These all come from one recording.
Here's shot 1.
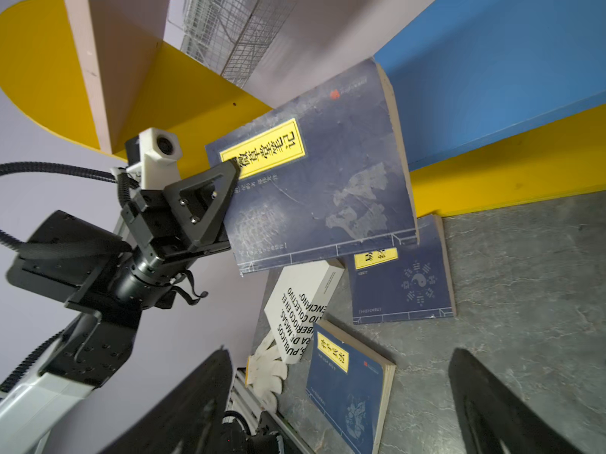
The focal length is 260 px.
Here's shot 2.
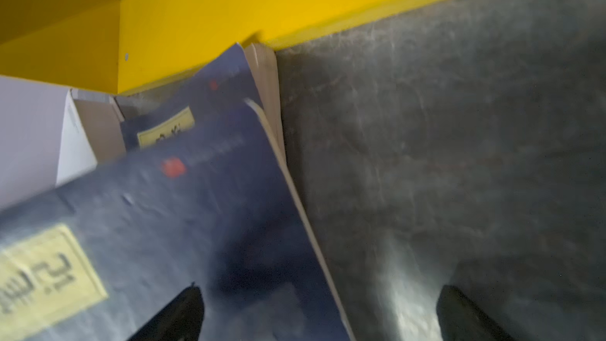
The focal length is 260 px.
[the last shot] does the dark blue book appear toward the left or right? left
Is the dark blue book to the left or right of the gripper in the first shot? right
